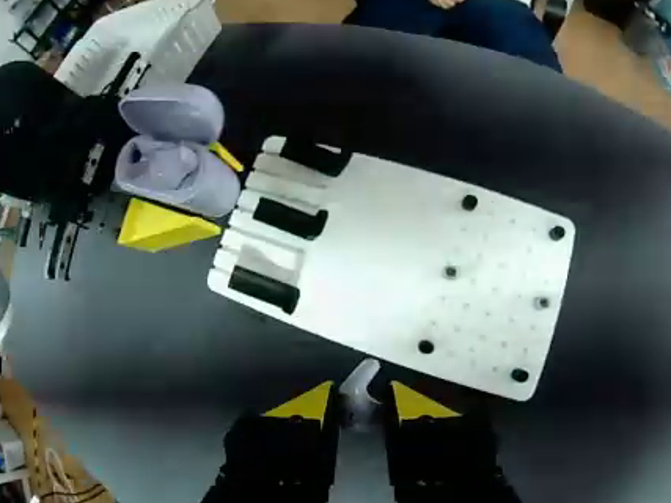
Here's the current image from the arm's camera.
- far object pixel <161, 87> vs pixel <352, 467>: Pixel <352, 467>.
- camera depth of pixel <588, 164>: 24.5 centimeters.
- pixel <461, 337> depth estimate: 23.7 centimeters.
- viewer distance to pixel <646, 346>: 19.7 centimeters.
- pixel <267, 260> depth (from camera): 28.3 centimeters.
